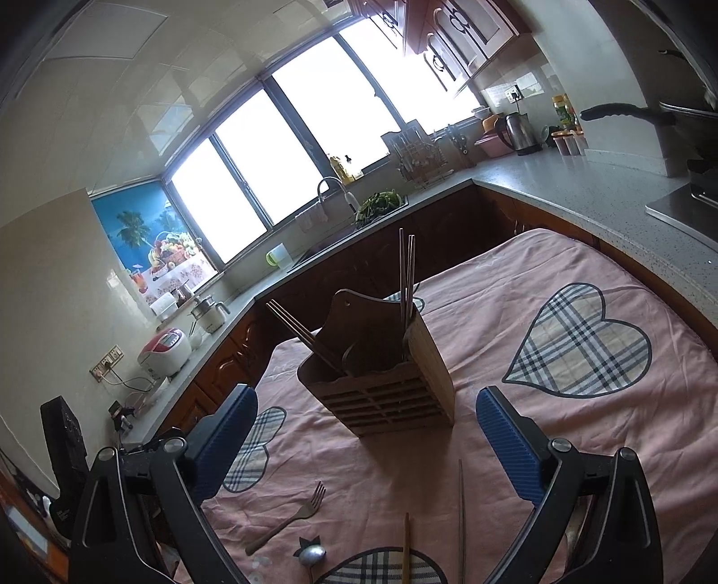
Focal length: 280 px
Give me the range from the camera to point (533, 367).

approximately 0.291 m

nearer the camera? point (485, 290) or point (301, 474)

point (301, 474)

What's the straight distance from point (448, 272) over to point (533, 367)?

approximately 0.359 m

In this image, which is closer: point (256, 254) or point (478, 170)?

point (478, 170)

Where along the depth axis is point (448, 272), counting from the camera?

approximately 0.614 m

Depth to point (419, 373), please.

approximately 0.259 m

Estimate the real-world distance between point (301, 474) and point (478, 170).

approximately 1.443 m

